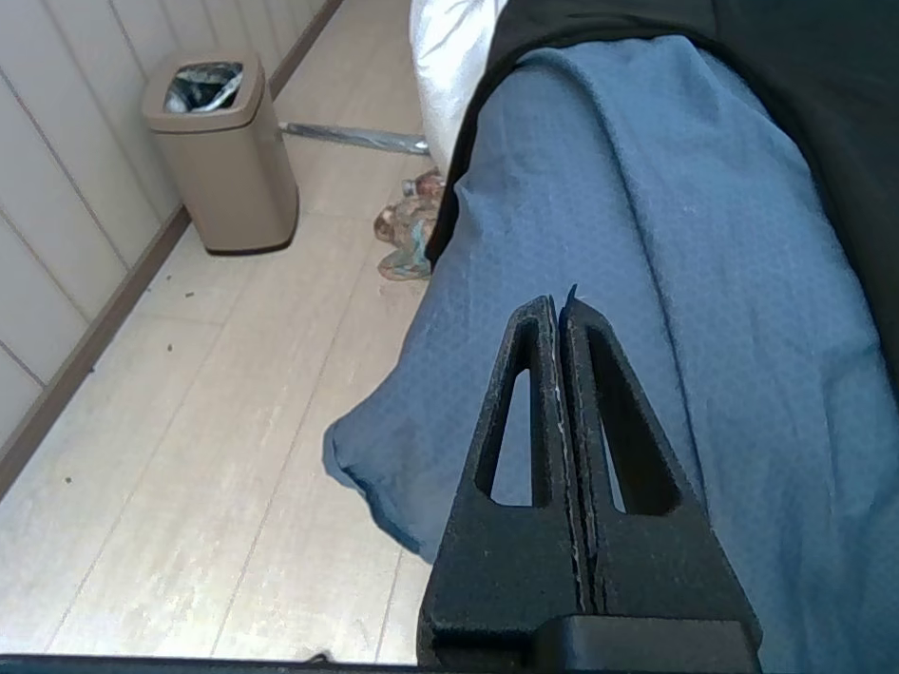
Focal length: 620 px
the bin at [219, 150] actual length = 0.37 metres
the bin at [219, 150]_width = 0.20 metres
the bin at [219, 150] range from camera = 1.04 metres
